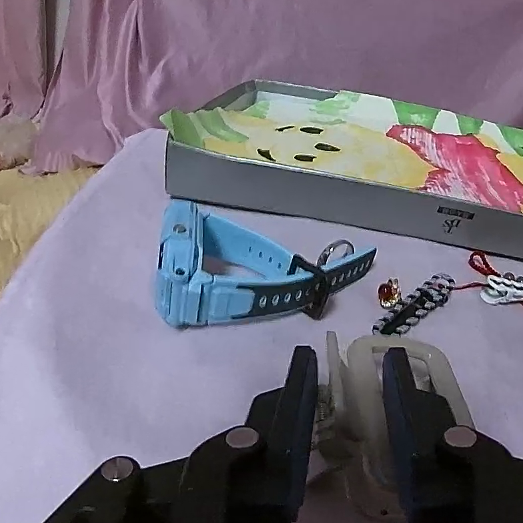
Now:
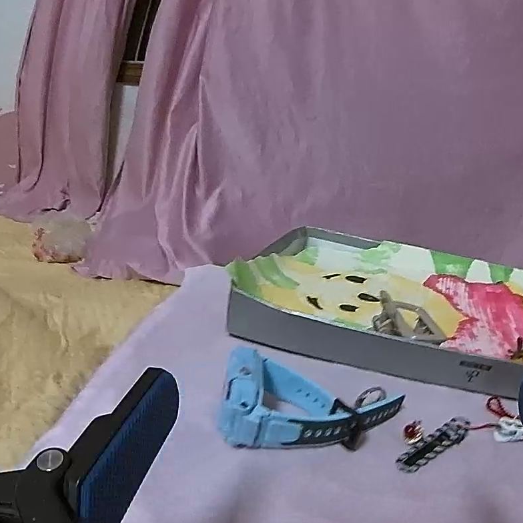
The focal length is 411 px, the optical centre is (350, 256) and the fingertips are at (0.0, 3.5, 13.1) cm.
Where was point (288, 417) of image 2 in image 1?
[237, 282]
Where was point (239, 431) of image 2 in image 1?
[179, 306]
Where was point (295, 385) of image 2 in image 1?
[245, 243]
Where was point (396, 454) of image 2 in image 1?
[372, 321]
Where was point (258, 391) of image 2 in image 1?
[197, 252]
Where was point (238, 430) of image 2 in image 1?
[177, 305]
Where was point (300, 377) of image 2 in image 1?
[249, 233]
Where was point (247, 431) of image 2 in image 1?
[187, 305]
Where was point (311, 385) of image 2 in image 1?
[263, 242]
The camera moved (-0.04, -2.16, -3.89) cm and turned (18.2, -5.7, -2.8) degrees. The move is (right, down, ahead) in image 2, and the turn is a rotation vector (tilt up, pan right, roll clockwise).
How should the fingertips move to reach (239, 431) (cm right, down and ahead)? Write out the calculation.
In image 1: (179, 306)
Lens distortion: large, but it has little effect on this depth
Corrected for the turn = (179, 306) rotated by (-18.2, 5.7, 2.8) degrees = (207, 436)
Parallax in x = 207 - 239 = -32 px
Pixels from centre = 207 - 350 = -143 px
Depth = (focal length · move right - pixels from centre · move ahead) / parallax = (411 · (-0.04) - (-143) · (-3.89)) / (-32) = (-16.44 - 556.27) / (-32) = -572.71 / (-32) = 17.9 cm
Right of the camera ≈ -5.3 cm
Down from the camera ≈ 8.4 cm
Offset = (right, down, depth) - fingertips = (-5.3, 8.4, 17.9) - (0.0, 3.5, 13.1) = (-5.3, 4.9, 4.8) cm
Between the fingers? no
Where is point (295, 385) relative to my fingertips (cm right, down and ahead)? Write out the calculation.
In image 1: (245, 243)
Lens distortion: too large to triangulate
Estimated depth ≈ 22.4 cm
Right of the camera ≈ -3.1 cm
Down from the camera ≈ 7.3 cm
Offset = (right, down, depth) - fingertips = (-3.1, 7.3, 22.4) - (0.0, 3.5, 13.1) = (-3.1, 3.8, 9.3) cm
Between the fingers? no
